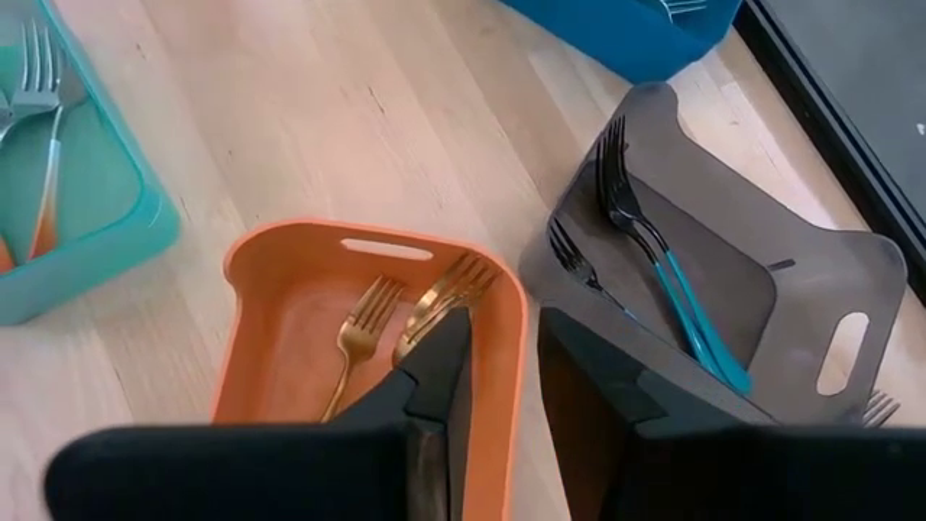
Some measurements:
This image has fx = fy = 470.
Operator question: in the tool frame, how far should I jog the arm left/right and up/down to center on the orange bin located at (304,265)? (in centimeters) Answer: left by 9.9 cm, down by 4.1 cm
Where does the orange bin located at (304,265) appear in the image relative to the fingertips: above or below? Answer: above
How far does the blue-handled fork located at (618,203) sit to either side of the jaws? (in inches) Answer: right by 3.8 in
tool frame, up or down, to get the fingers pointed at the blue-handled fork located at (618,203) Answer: down
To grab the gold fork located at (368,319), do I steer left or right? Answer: left
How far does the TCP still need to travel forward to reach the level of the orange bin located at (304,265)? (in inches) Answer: 5.9 in
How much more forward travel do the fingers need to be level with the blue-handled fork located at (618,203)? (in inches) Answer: 8.5 in
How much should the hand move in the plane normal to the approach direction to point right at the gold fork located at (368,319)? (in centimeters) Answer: left by 6.8 cm, down by 7.9 cm
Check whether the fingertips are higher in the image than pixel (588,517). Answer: yes
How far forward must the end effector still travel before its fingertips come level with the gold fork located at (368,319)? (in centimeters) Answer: 15.9 cm
